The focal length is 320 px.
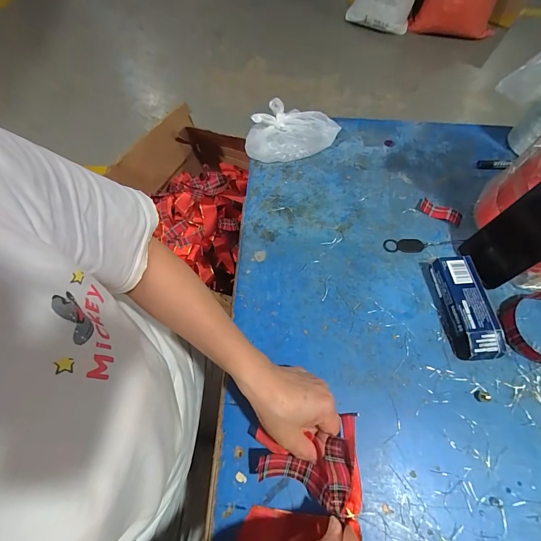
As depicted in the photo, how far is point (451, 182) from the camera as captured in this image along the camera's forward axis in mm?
567

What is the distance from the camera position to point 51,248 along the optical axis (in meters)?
0.219

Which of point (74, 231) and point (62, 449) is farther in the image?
point (74, 231)

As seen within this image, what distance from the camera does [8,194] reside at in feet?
0.634

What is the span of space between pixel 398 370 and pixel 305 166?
372mm

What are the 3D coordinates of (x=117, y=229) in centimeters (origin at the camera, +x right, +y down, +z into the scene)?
(-14.4, -3.8, 30.0)

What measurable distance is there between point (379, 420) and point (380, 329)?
0.381ft

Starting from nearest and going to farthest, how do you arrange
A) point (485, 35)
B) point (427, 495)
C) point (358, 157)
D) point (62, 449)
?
1. point (62, 449)
2. point (427, 495)
3. point (358, 157)
4. point (485, 35)

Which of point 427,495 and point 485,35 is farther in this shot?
point 485,35

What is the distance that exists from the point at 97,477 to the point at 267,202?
0.427 meters

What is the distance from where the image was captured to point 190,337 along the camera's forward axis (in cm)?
36.4

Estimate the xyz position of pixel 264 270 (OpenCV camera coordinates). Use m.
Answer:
(-0.010, 0.000, 0.480)

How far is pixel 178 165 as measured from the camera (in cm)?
109.6

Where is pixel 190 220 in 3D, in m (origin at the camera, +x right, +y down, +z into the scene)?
(-0.208, -0.130, 0.833)

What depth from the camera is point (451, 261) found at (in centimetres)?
44.9

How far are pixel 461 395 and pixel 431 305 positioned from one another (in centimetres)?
12.0

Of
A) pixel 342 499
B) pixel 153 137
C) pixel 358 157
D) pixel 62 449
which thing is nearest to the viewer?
pixel 62 449

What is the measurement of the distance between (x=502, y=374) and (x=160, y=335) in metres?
0.468

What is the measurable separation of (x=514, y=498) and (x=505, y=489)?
0.034ft

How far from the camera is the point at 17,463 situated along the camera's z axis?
0.604ft

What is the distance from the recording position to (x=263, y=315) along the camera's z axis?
17.66 inches

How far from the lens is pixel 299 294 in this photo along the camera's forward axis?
1.531 ft

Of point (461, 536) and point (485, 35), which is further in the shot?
point (485, 35)
